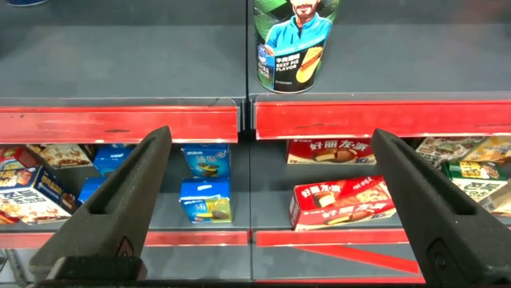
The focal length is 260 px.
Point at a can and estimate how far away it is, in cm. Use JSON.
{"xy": [293, 21], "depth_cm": 22.7}
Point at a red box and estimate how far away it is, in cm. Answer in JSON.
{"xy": [334, 203], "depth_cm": 54.6}
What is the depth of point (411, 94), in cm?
28.6
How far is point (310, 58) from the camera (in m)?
0.256
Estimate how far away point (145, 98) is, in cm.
26.9
